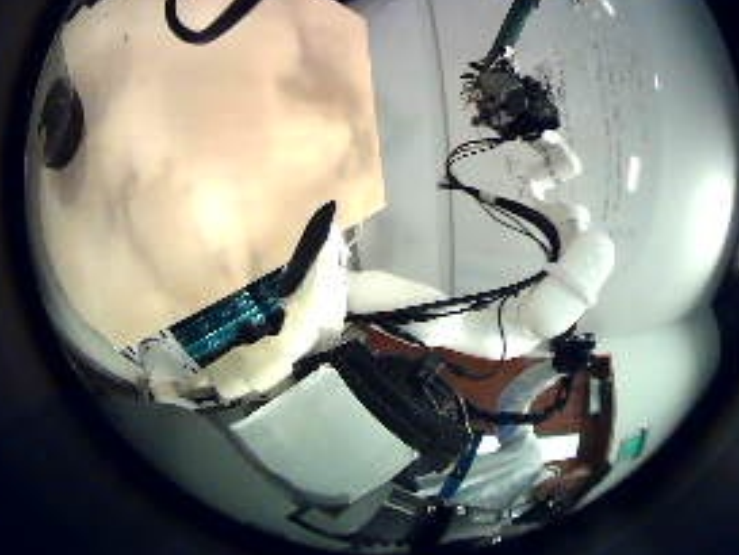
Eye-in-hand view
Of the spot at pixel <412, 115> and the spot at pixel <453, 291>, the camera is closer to the spot at pixel <412, 115>.
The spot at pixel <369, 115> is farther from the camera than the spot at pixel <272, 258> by eighty-five millimetres.
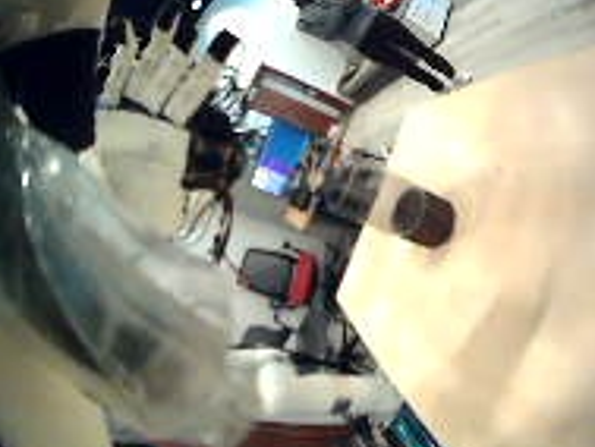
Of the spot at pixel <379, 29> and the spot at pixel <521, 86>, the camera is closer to the spot at pixel <521, 86>.
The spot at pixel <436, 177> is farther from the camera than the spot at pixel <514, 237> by two hundred thirty-four millimetres.
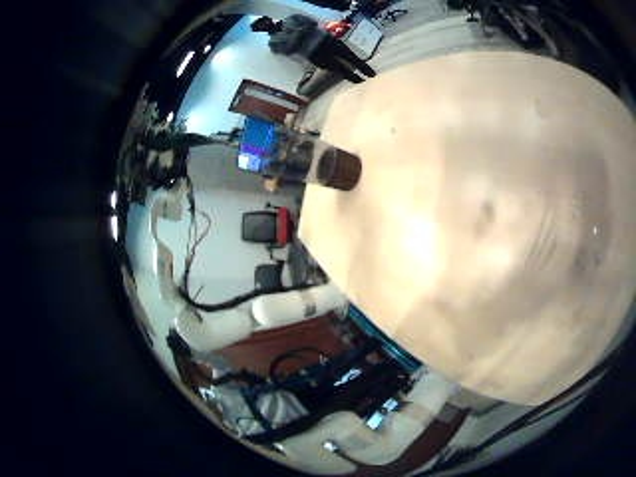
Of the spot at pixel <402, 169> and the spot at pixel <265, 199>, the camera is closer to the spot at pixel <402, 169>.
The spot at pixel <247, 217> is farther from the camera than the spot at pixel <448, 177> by one thousand three hundred sixty-eight millimetres.
